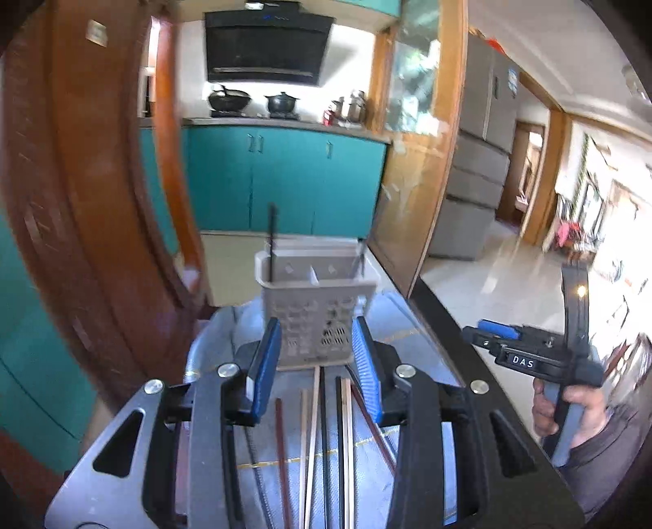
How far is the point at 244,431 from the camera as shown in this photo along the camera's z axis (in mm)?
240

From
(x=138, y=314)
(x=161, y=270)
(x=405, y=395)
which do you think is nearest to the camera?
(x=405, y=395)

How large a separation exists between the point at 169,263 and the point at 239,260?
113.9 centimetres

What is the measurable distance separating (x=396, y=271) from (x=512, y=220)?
3.769m

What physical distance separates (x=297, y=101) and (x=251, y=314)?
1768 millimetres

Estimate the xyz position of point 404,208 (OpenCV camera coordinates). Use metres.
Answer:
(0.483, -0.297, 1.309)

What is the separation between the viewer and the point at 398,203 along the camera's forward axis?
137.5cm

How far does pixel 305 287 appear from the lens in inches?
10.56

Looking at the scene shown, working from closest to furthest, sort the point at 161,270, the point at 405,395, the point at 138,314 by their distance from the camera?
the point at 405,395, the point at 138,314, the point at 161,270

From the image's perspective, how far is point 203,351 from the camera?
1.014 feet

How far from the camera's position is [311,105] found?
1.643m

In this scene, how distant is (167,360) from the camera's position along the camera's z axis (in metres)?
0.206

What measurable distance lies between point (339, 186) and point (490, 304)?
1.257 m

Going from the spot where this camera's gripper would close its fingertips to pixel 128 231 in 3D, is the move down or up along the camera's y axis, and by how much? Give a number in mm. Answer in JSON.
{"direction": "up", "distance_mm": 62}

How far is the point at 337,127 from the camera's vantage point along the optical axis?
135.5cm

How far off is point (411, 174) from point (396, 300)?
95.6 centimetres

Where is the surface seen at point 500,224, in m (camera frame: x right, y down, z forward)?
(3.110, -0.657, 3.392)

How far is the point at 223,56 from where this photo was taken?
1.216 meters

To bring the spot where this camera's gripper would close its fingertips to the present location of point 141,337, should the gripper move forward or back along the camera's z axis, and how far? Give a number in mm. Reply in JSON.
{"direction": "forward", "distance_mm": 43}

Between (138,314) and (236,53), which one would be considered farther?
(236,53)

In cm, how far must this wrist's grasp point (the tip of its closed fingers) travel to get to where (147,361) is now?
16.3

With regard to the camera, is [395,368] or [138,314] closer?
[395,368]

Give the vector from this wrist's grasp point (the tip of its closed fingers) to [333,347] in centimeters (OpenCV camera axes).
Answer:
(2.4, 8.4, 20.9)

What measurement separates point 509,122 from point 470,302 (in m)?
1.387

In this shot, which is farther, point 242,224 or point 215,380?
point 242,224

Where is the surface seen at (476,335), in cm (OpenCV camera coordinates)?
(17.0, 7.8, 22.1)

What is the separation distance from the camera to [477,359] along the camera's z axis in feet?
2.919
